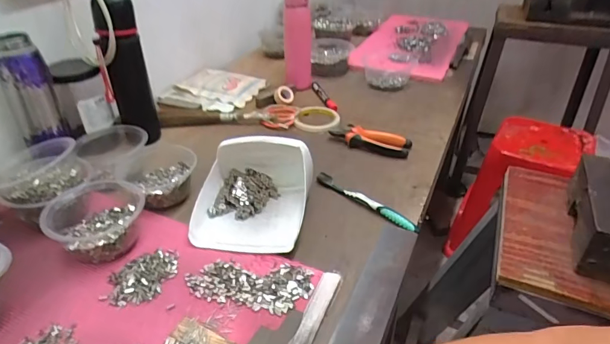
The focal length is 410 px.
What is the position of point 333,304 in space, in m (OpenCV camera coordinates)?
(0.033, 0.153, 0.475)

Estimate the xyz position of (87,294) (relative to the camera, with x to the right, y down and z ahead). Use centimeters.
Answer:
(-25.1, 14.0, 47.2)

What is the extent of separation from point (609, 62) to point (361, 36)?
83.9 centimetres

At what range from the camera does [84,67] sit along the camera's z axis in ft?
2.284

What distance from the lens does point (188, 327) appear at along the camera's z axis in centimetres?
43.6

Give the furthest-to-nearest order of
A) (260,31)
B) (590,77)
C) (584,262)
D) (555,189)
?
(590,77) > (260,31) > (555,189) > (584,262)

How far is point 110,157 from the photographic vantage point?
0.712 m

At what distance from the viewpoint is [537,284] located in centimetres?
54.4

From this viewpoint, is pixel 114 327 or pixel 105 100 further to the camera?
pixel 105 100

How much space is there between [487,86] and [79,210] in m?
1.543

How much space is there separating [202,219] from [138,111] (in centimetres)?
29.9

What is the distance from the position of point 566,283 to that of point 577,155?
0.862m

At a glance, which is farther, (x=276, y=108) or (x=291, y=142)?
(x=276, y=108)

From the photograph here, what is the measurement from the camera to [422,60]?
3.589 ft

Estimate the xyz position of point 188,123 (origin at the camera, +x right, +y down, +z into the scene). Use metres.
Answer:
(-0.233, -0.098, 0.825)

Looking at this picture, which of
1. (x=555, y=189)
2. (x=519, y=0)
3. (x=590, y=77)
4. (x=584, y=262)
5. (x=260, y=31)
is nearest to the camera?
(x=584, y=262)

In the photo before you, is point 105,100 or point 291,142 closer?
point 291,142

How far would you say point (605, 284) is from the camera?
0.541 m

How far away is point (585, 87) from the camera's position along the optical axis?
1.577 metres

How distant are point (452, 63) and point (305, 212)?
2.403 feet

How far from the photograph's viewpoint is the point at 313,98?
91.6 centimetres

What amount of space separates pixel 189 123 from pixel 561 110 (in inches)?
76.79

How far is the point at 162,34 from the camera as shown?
1.129m
